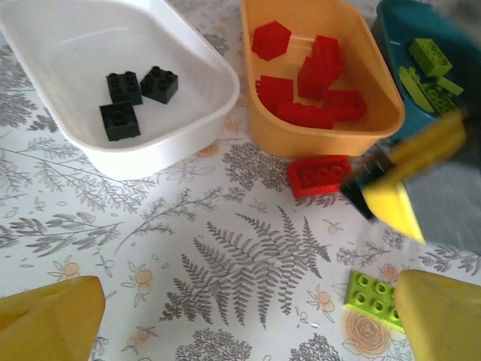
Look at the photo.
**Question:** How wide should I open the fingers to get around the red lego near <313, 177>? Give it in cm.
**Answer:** ~3.7 centimetres

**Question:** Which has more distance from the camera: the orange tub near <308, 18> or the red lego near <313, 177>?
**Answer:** The orange tub

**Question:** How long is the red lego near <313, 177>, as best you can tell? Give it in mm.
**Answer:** ~68 millimetres

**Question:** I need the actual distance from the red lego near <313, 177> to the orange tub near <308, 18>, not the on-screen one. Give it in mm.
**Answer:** ~257 millimetres

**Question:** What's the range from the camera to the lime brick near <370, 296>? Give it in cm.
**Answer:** ~25.3 centimetres

